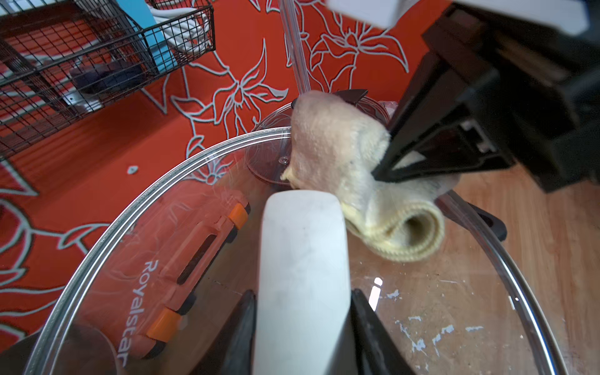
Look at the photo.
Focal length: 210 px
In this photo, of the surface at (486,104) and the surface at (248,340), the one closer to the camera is the surface at (248,340).
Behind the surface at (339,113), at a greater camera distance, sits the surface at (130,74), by 5.7 inches.
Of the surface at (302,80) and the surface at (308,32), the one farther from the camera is the surface at (302,80).
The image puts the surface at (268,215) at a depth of 3.7 inches.
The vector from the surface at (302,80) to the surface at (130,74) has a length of 23.0 inches.
